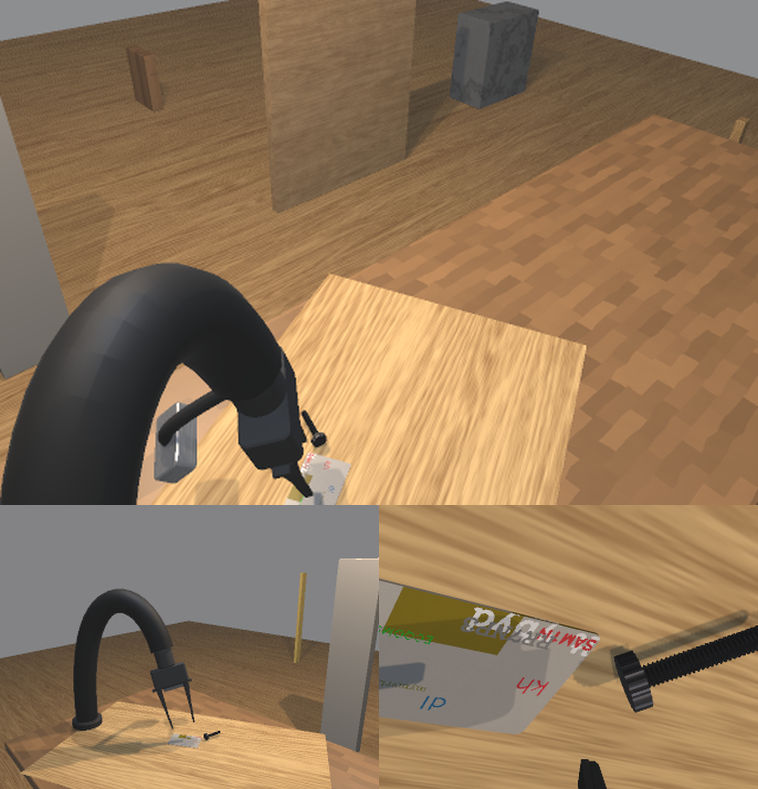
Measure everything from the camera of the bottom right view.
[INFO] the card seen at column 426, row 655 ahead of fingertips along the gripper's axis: 39 mm.
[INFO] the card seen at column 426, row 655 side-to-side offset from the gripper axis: Left 12 mm.
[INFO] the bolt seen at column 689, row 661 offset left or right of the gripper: Right 69 mm.
